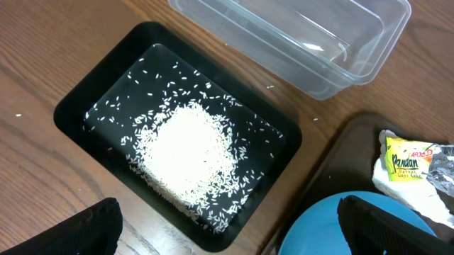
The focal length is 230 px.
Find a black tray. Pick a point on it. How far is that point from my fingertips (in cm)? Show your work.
Where the fingertips would meet: at (226, 209), depth ~ 9.5 cm
Black tray: at (150, 42), depth ~ 34.0 cm
Forward = object depth - fingertip depth = 34.0 - 9.5 = 24.5 cm
Right of the fingertips ~ -11.5 cm
Down from the fingertips ~ -16.1 cm
Total distance = sqrt(forward**2 + right**2 + down**2) = sqrt(24.5**2 + (-11.5)**2 + (-16.1)**2) = 31.5 cm
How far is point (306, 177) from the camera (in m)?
0.318
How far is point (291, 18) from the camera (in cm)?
37.4
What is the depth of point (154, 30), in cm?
32.6
